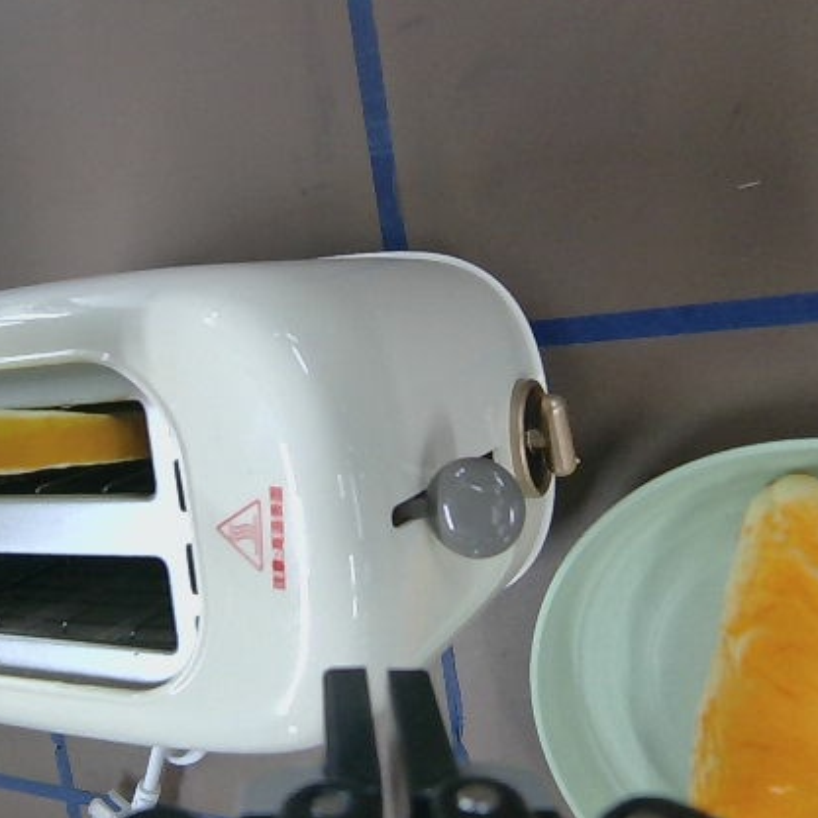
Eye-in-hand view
How distant is the toaster at (265,495) from the gripper fingertips?
A) 0.039 metres
B) 0.066 metres
Answer:
B) 0.066 metres
